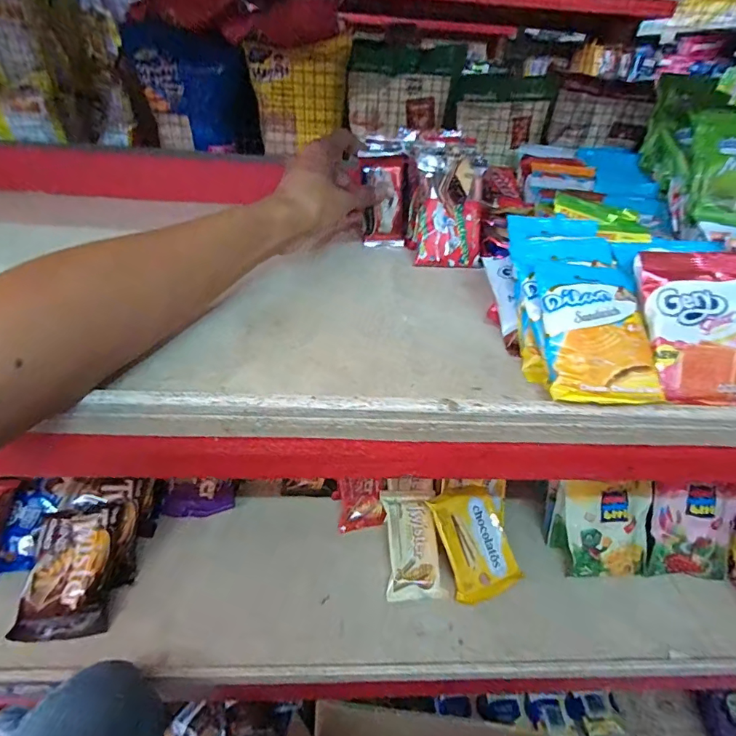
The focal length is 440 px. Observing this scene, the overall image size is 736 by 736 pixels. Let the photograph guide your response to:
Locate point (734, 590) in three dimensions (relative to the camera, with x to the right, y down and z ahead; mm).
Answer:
(489, 298, 582)

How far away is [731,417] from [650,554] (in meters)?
0.43

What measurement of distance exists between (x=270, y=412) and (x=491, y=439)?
0.436 ft

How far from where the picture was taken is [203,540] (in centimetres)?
63.7

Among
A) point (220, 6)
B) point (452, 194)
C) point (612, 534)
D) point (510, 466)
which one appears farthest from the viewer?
point (612, 534)

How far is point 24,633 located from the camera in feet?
1.63

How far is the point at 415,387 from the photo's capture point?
28.2 cm

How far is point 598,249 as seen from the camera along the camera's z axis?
0.32 m

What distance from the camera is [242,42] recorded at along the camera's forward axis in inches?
19.66

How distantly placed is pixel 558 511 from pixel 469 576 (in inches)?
6.26

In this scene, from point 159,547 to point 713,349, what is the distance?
0.66 m

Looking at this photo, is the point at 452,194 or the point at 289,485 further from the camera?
the point at 289,485

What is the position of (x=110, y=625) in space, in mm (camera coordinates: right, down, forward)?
(-306, 305, 516)

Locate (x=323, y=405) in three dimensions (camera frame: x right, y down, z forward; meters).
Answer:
(-0.026, 0.021, 0.249)

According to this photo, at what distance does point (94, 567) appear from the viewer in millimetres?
526

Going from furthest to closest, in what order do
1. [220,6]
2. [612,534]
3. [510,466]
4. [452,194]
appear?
1. [612,534]
2. [220,6]
3. [452,194]
4. [510,466]

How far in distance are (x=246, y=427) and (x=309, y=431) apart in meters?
0.04

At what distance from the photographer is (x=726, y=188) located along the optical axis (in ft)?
1.37

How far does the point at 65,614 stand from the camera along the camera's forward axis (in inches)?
20.13

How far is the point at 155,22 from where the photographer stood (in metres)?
0.49

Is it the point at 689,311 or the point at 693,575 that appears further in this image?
the point at 693,575

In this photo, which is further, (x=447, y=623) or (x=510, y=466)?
(x=447, y=623)

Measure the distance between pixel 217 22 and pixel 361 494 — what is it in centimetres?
61.4
